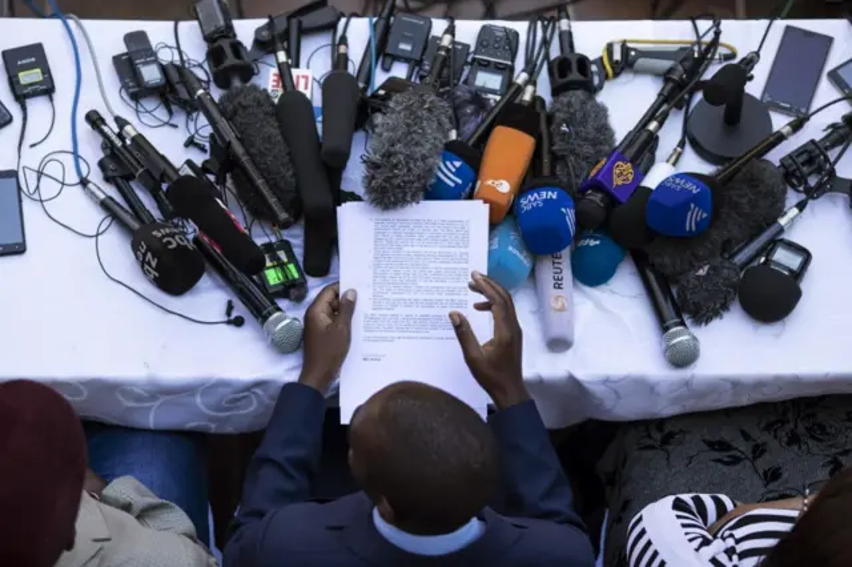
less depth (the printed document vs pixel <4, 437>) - pixel <4, 437>
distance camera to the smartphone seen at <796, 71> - 2.07 metres
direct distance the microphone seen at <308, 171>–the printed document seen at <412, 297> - 0.24 metres
